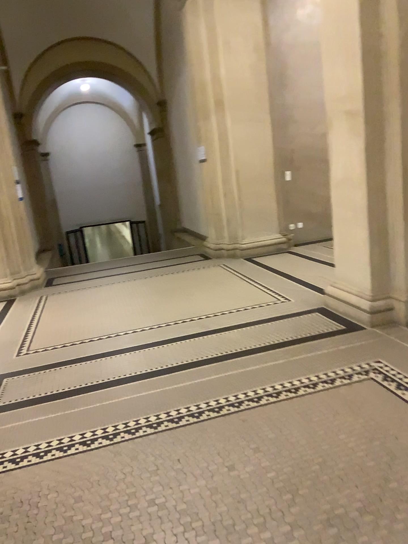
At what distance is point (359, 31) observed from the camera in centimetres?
331

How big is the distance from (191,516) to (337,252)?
279 cm

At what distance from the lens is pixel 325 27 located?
360cm

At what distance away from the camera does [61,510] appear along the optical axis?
78.5 inches

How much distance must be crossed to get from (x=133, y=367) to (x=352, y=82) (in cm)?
275

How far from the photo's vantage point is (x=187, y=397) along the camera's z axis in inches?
113

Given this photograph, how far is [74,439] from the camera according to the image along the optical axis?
8.29 feet

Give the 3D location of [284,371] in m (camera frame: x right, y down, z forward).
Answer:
(0.56, 0.72, 3.06)

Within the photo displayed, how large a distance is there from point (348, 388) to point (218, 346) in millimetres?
1204

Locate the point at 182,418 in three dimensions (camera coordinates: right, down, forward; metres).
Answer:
(-0.12, 0.89, 2.62)

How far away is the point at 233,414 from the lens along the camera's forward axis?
260 centimetres

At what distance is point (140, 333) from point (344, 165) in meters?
2.33

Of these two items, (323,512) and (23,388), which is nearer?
(323,512)

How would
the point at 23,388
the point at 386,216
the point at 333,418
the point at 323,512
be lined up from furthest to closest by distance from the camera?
the point at 386,216 > the point at 23,388 > the point at 333,418 > the point at 323,512

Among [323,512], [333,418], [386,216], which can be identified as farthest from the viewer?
[386,216]

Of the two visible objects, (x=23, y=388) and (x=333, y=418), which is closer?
(x=333, y=418)

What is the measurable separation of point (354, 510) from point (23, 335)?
3.53m

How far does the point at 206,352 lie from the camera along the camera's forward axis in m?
3.57

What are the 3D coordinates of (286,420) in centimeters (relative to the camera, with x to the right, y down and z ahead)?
(46, 85, 247)

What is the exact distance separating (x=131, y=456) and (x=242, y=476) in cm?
60

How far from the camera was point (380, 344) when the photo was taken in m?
3.28

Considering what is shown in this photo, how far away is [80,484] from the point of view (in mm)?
2148
